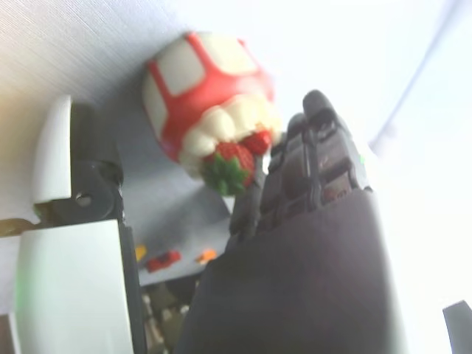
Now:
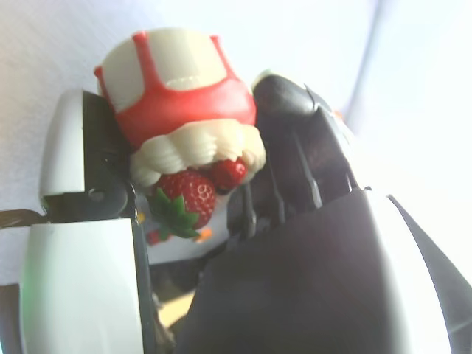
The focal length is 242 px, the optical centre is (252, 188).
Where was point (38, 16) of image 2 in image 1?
[21, 51]
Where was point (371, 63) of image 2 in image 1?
[413, 97]
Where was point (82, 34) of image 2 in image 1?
[85, 73]
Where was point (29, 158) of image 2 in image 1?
[11, 210]
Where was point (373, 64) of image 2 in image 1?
[415, 99]
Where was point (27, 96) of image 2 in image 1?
[7, 148]
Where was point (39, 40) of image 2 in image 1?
[23, 82]
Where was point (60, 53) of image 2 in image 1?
[53, 97]
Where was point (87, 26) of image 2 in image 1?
[93, 63]
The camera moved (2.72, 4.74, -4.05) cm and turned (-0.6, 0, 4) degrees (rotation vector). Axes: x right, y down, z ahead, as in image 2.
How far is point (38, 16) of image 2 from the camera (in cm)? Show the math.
Same point in image 1: (21, 51)
Lens distortion: too large to triangulate
Depth by eye ≈ 12.5 cm
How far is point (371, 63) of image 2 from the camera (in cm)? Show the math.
Same point in image 1: (413, 97)
Lens distortion: small
With the camera's turn undone = (413, 97) rotated by (0.6, 0, -4) degrees = (407, 83)
Shift in x = 407 - 371 = 36 px
Pixels from centre = 407 - 252 = 155 px
Depth = (focal length * move right - pixels from centre * move ahead) / shift = (242 * 2.72 - 155 * (-4.05)) / 36 = (658.24 - (-627.75)) / 36 = 1285.99 / 36 = 35.7 cm
